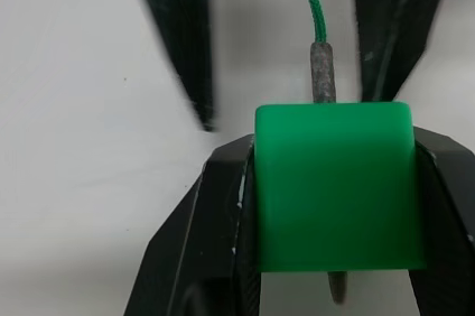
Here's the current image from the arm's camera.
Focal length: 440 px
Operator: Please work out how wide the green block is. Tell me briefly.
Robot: 2.7 centimetres or so.
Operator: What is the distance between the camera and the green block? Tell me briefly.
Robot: Depth: 7.7 centimetres.
